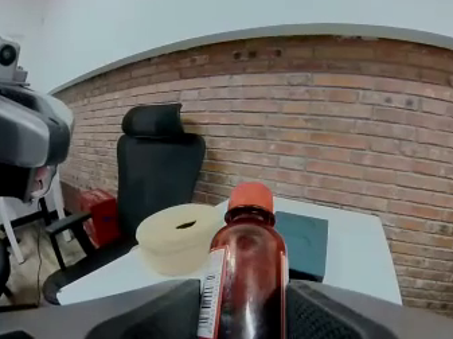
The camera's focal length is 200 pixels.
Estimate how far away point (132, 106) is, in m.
1.18
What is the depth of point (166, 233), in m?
0.42
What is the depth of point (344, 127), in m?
0.75
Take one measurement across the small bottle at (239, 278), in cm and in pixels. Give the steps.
True span ≈ 4.2 cm
Endpoints: (205, 275), (287, 284)
Apparent span = √((287 - 205)² + (284 - 275)²) = 82 px
